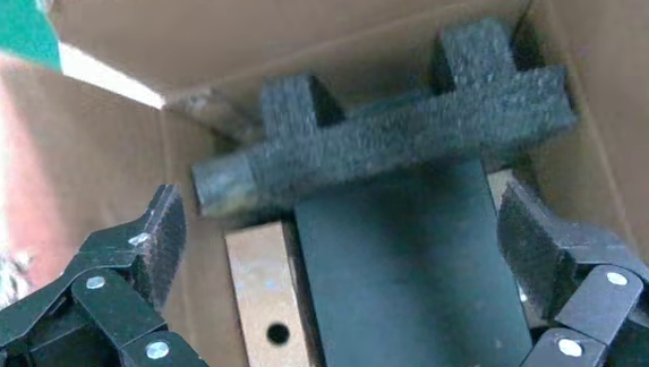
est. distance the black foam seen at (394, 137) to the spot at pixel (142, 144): 0.137 metres.
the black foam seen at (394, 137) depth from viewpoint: 0.263 metres.
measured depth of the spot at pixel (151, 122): 0.276 metres.
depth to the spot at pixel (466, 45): 0.266 metres.
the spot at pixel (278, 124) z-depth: 0.280 metres.
